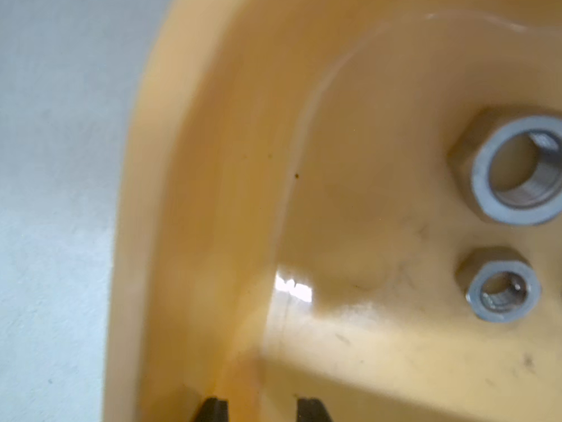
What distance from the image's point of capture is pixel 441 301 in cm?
10.8

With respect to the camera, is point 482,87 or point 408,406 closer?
point 482,87

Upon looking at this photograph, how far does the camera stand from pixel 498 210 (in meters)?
0.09

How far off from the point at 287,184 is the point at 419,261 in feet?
0.14

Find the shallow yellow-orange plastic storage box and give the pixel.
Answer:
(190, 166)

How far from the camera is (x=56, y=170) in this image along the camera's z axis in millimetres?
115

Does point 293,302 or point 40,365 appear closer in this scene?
point 293,302

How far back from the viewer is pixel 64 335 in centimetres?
13.7

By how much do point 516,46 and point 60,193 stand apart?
0.13m

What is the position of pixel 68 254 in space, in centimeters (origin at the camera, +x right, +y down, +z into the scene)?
(-7.3, 1.4, 12.5)

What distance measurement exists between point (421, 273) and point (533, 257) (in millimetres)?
28

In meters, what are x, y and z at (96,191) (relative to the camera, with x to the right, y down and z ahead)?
(-0.059, -0.006, 0.116)

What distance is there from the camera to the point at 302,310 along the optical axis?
11.2cm

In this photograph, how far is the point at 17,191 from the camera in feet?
0.39

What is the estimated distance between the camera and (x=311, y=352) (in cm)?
11.4

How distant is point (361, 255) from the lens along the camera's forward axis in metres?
0.11

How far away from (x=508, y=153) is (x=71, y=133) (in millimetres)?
119
